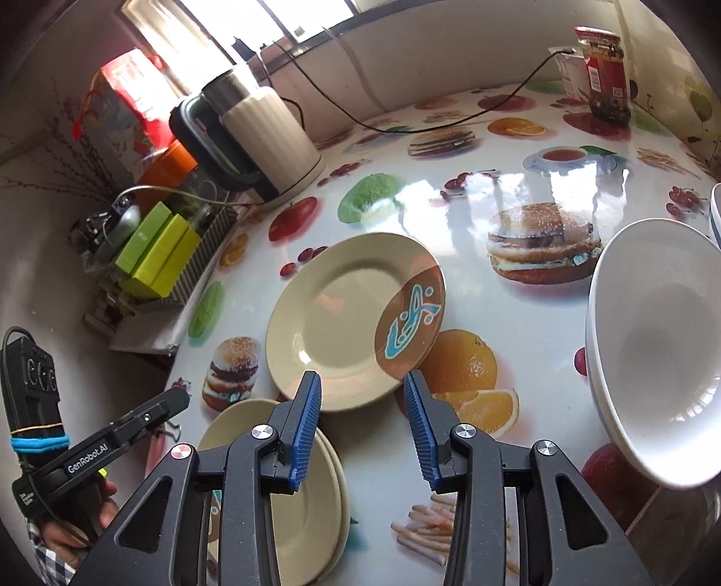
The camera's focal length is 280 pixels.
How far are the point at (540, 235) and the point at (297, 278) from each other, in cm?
21.1 centimetres
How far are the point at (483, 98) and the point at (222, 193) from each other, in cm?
57.5 centimetres
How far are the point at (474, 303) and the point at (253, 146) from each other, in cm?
36.1 centimetres
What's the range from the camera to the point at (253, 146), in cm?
33.0 centimetres
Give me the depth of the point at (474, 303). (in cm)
17.4 centimetres
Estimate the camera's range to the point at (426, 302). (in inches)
6.8 inches
